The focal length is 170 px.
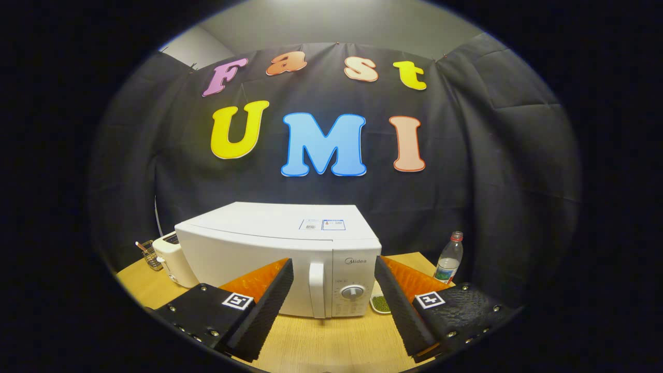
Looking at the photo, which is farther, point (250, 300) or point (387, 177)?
point (387, 177)

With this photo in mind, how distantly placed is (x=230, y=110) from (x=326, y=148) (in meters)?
0.534

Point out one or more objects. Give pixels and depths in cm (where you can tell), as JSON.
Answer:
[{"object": "red cap", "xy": [456, 238], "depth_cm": 29.3}, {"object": "round control dial", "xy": [352, 291], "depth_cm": 22.7}, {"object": "white toaster", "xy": [173, 259]}, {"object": "white microwave", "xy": [269, 248], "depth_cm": 20.8}, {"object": "wooden table", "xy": [321, 342]}, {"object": "small glass jar", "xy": [150, 255]}]

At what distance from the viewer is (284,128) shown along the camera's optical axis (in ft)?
2.063

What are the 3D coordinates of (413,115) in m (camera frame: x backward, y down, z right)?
(-0.648, -0.412, 0.355)

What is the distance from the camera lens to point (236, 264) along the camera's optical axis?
0.210m

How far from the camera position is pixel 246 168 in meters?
0.632

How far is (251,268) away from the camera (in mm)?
212

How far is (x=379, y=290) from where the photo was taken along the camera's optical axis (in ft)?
1.146

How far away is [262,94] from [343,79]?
15.18 inches

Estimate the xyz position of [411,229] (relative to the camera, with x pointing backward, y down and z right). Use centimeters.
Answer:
(-67.2, 17.9, 32.5)

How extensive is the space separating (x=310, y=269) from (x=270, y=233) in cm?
8.7

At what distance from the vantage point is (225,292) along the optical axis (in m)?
0.066

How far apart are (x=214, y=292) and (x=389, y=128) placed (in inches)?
29.95

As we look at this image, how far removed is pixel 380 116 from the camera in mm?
644

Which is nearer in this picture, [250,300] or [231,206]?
[250,300]

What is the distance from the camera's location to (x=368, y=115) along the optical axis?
0.642 metres

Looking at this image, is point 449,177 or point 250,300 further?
point 449,177
